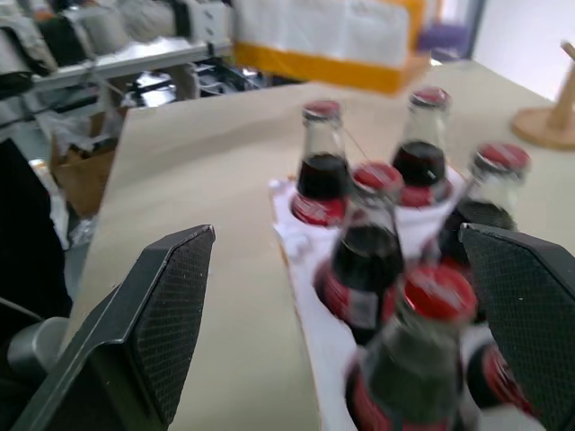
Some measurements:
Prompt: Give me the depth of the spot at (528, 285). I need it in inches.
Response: 2.8 in.

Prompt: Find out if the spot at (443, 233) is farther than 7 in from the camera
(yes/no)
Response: Yes.

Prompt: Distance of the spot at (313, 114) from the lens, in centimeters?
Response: 25.8 cm.

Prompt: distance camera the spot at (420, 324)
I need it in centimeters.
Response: 13.2 cm.

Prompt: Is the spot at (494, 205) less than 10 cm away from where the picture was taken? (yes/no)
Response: No.

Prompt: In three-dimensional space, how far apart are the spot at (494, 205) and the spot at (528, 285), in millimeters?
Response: 163 mm.

